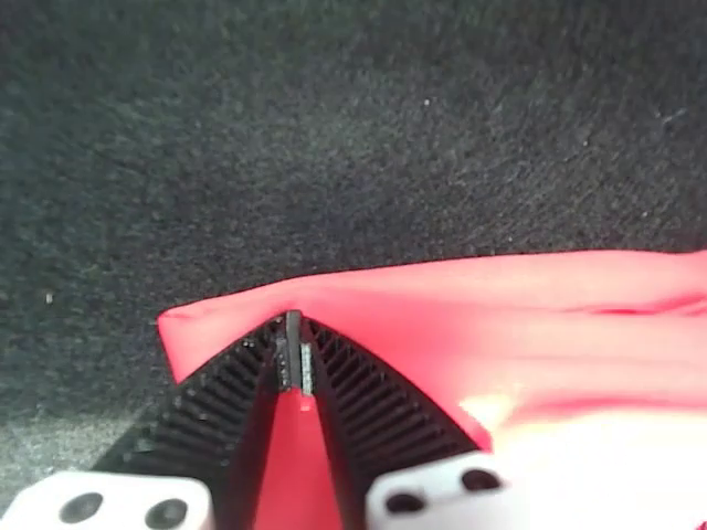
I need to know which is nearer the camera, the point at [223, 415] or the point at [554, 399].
Pretty sure it's the point at [223, 415].
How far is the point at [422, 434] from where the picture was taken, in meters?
I'd estimate 0.091 m.
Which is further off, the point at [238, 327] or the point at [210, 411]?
Looks like the point at [238, 327].
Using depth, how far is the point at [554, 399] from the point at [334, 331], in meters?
0.071 m or so.
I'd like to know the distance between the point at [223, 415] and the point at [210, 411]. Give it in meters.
Roughly 0.003 m.
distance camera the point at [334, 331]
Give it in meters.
Maybe 0.125 m.
